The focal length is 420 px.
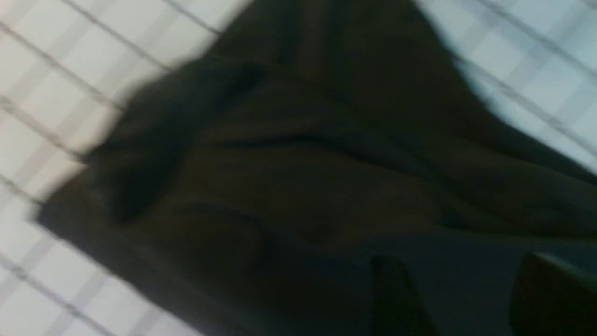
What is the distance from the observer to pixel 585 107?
274 millimetres

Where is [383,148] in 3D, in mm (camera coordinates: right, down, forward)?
(48, -18, 268)

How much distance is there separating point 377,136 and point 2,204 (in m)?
0.259

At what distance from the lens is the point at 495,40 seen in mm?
277

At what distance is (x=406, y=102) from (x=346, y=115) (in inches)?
1.50

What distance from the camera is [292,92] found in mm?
272

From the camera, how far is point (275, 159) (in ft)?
0.902

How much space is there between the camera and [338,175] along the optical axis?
0.272 m

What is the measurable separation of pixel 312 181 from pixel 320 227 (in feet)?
0.098

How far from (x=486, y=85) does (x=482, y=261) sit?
0.373 feet

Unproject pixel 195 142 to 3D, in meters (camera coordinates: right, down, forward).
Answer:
(-0.075, -0.022, 0.284)

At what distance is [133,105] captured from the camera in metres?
0.287

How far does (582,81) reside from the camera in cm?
27.4

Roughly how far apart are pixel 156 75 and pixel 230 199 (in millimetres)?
103

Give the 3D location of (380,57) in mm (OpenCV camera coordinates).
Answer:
(46, -75, 268)

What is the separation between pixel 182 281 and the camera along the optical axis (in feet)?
0.893

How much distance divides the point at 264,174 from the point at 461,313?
0.152 metres

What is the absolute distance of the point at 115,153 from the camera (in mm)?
279
